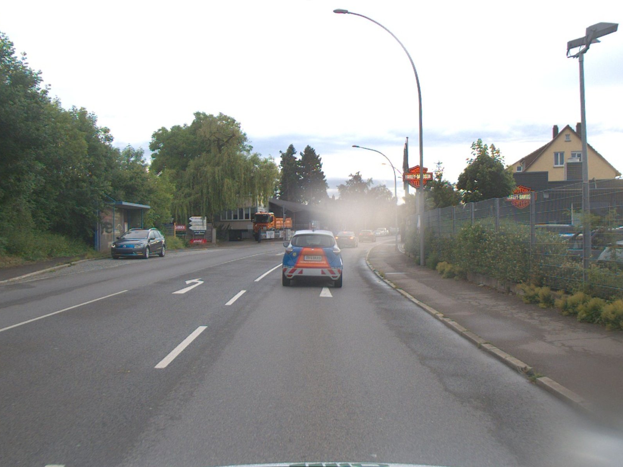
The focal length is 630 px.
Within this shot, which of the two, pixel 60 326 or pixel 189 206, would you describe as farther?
pixel 189 206

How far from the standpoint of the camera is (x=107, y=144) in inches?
1547

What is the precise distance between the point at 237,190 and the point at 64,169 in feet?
122

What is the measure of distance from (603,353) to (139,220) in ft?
120

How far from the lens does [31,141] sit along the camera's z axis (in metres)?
24.1

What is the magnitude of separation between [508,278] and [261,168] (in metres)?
57.7

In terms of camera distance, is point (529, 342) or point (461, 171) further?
point (461, 171)

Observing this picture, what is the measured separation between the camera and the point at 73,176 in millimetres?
35403

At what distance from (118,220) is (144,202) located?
2457 millimetres

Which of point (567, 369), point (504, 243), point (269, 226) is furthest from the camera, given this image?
point (269, 226)

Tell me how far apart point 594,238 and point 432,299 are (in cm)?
405

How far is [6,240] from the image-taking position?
80.1ft

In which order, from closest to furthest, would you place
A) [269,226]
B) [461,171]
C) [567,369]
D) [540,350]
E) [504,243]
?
1. [567,369]
2. [540,350]
3. [504,243]
4. [461,171]
5. [269,226]

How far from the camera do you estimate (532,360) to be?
285 inches

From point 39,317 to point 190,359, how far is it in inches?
185

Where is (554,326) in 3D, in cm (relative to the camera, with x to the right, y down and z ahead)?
(363, 132, 942)

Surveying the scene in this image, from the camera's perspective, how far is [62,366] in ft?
22.8

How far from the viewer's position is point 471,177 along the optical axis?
2728 cm

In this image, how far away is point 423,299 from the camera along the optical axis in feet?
45.8

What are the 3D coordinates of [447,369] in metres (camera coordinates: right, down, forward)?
(1.54, 1.47, 7.12)

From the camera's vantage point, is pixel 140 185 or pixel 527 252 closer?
pixel 527 252

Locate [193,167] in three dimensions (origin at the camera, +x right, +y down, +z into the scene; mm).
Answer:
(-12941, -6889, 68648)

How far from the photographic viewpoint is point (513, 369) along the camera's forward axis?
7157 millimetres
